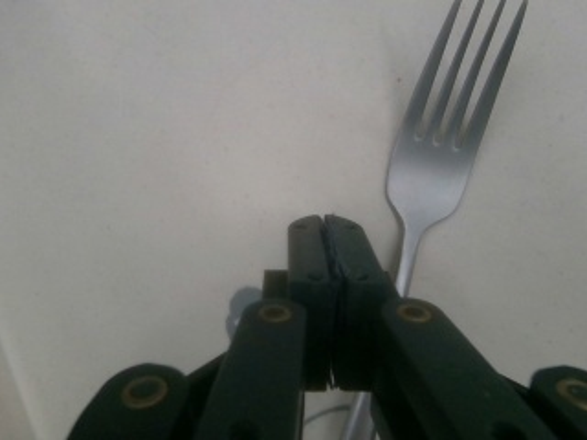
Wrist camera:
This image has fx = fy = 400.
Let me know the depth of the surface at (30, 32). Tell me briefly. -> Estimated at 5.5 inches.
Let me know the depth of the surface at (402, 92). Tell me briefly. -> Estimated at 5.0 inches.
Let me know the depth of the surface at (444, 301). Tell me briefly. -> Estimated at 4.7 inches.
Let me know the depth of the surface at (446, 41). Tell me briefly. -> Estimated at 5.0 inches.
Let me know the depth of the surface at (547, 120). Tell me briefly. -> Estimated at 4.9 inches.
